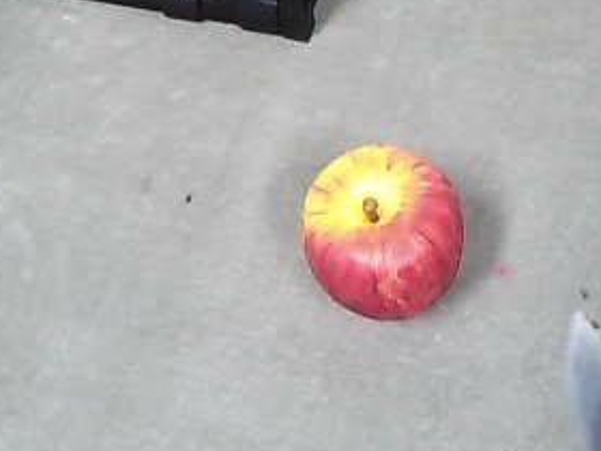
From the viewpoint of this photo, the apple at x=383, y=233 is 39.7 cm away.
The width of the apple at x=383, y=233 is 6.8 cm.
